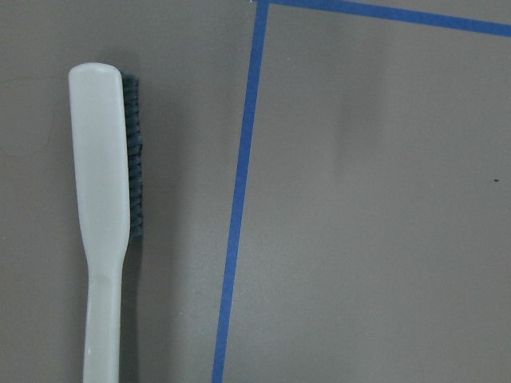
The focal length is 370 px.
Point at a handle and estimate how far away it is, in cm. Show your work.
Pixel: (104, 302)
Opposite edges: (87, 326), (119, 327)
Size in the image = √((119 − 87)² + (327 − 326)²) = 32 px
Physical size ≈ 2.3 cm
Depth = focal length × physical size ÷ size in the image = 370 × 2.3 ÷ 32 = 26.6 cm
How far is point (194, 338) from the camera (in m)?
0.345
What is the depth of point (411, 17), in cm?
31.5
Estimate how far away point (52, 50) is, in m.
0.312
